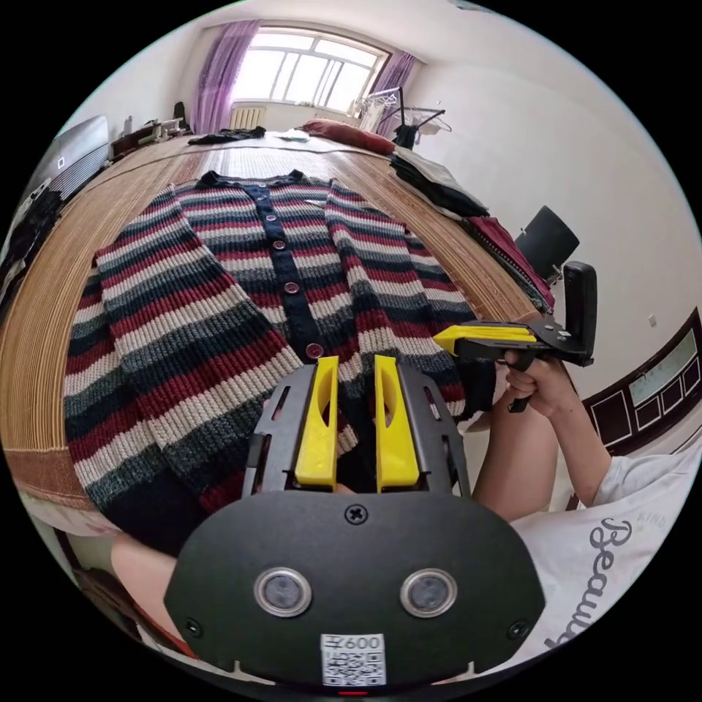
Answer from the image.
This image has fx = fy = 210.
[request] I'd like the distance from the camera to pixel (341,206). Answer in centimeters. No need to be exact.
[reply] 51 cm
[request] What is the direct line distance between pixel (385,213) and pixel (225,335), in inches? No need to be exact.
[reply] 23 in
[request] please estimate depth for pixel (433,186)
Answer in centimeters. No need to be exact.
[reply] 70 cm
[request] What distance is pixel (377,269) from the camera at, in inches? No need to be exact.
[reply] 16 in
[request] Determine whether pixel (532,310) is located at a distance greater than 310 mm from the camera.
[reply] Yes
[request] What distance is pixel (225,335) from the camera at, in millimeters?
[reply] 231 mm
